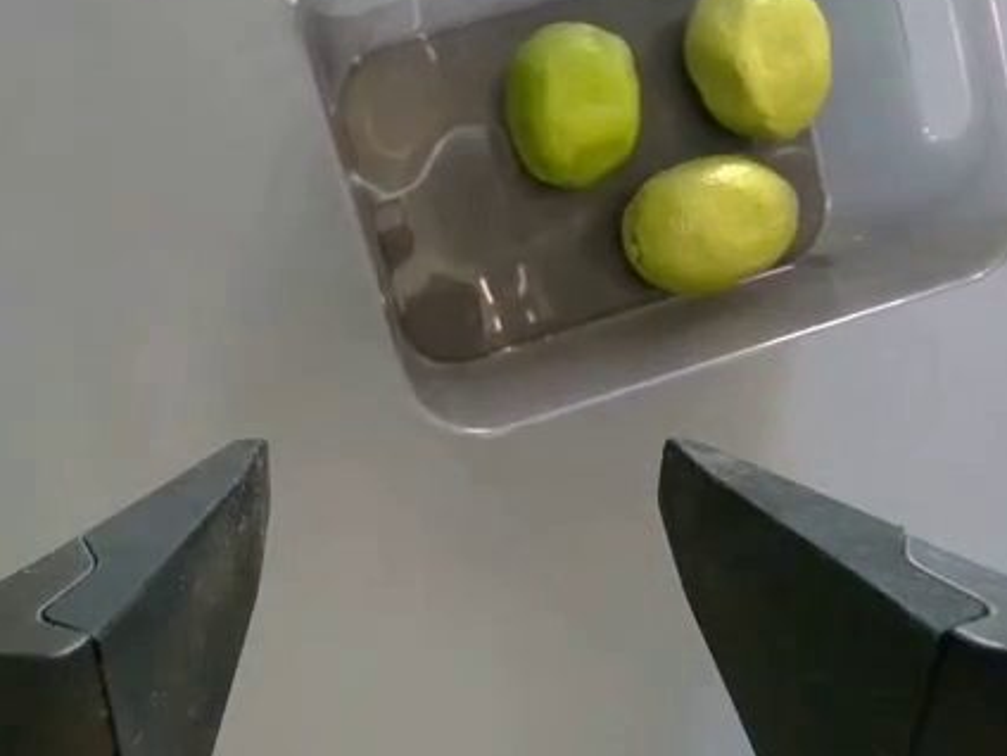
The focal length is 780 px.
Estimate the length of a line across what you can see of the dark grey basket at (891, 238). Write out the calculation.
True size ≈ 27.4 cm
Edges: (353, 201), (1006, 74)
Size in pixels = sqrt((1006 - 353)^2 + (201 - 74)^2) = 665 px
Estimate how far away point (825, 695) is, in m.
0.073
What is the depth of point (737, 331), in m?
0.296
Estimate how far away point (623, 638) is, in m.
0.317
